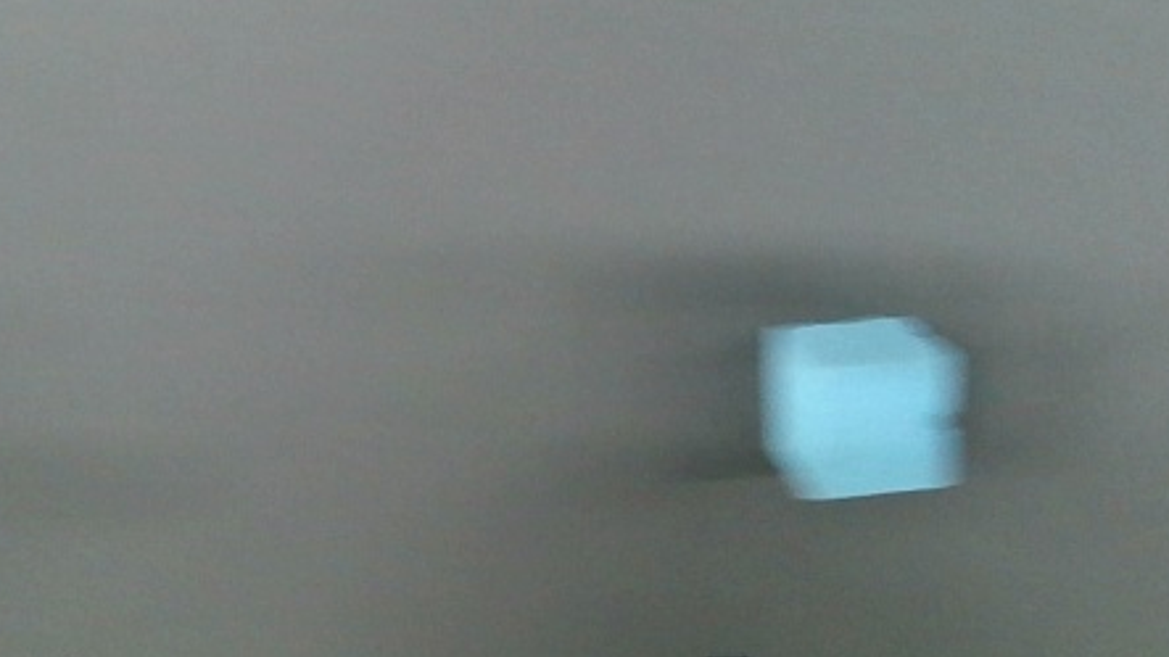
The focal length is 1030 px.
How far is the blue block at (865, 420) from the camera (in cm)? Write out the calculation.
True size ~ 8.1 cm
Edges: (861, 320), (868, 494)
Apparent size = sqrt((868 - 861)**2 + (494 - 320)**2) = 174 px
Distance = focal length * true size / apparent size = 1030 * 8.1 / 174 = 47.9 cm
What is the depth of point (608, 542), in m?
0.518
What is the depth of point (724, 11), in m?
0.444
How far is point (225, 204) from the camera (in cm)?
47.7
